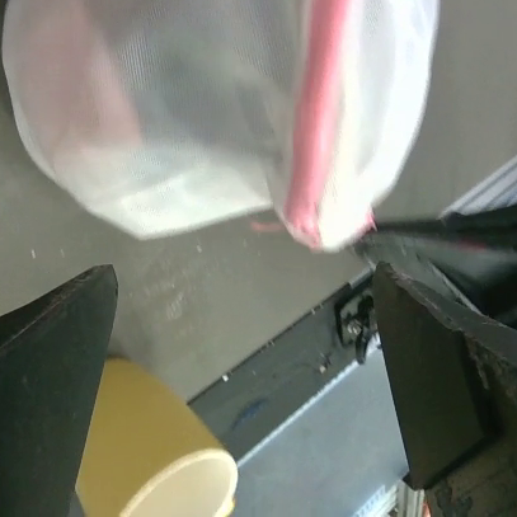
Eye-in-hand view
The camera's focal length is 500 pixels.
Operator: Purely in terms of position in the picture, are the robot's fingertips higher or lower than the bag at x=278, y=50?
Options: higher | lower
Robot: lower
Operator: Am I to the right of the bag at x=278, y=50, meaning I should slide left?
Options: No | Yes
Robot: No
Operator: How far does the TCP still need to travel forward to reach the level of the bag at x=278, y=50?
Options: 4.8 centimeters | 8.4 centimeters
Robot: 4.8 centimeters
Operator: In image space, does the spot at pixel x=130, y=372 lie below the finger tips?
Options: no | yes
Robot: yes
